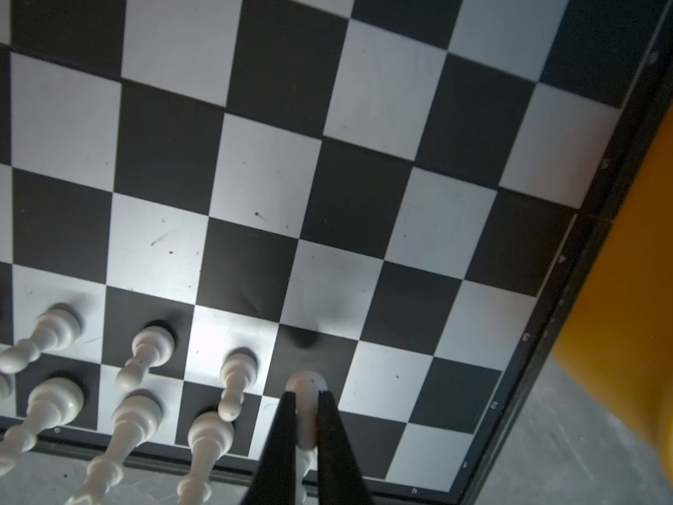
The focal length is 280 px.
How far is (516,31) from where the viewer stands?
104 mm

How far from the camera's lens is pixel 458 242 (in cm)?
12.2

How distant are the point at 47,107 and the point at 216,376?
11.5 cm

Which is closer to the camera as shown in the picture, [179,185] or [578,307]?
[179,185]

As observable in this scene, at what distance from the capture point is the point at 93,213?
0.320 ft

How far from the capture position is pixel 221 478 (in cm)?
13.5

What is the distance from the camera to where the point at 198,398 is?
12.4 cm

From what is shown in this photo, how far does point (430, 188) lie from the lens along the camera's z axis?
0.114m

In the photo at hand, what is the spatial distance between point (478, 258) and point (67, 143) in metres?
0.163

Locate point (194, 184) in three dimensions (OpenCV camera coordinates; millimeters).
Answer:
(-53, -24, 100)

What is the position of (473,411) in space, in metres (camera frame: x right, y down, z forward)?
(0.065, 0.071, 0.147)

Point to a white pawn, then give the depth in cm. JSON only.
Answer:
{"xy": [306, 381], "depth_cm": 9.9}

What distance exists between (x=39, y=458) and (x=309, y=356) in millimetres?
170

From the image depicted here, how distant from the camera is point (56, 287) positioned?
0.102 meters

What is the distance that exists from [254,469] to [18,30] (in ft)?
0.620

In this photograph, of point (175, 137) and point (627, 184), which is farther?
point (627, 184)

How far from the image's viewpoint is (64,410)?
0.356ft

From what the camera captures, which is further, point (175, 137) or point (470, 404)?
point (470, 404)
